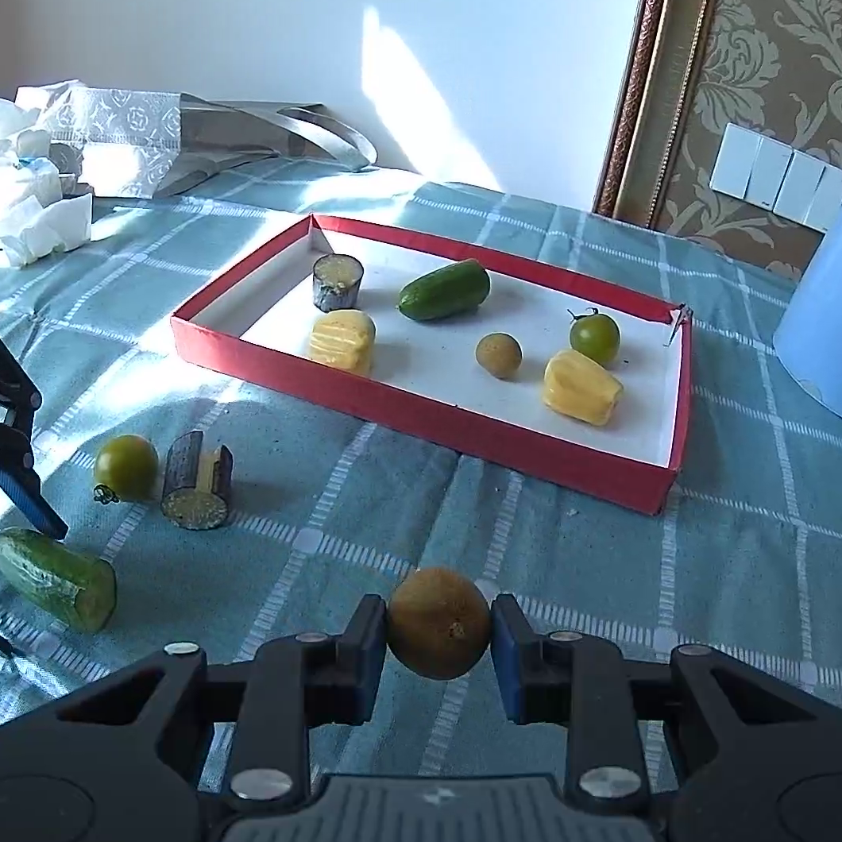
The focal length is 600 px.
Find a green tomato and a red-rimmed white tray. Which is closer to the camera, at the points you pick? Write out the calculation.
Green tomato: pixel (594, 334), depth ≈ 38.1 cm
Red-rimmed white tray: pixel (528, 438), depth ≈ 30.0 cm
Compare the depths: 30.0 < 38.1
Closer: red-rimmed white tray
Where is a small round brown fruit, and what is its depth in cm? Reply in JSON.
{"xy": [497, 352], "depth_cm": 36.3}
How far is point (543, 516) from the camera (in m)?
0.307
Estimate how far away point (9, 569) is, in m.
0.220
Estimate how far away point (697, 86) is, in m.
0.529
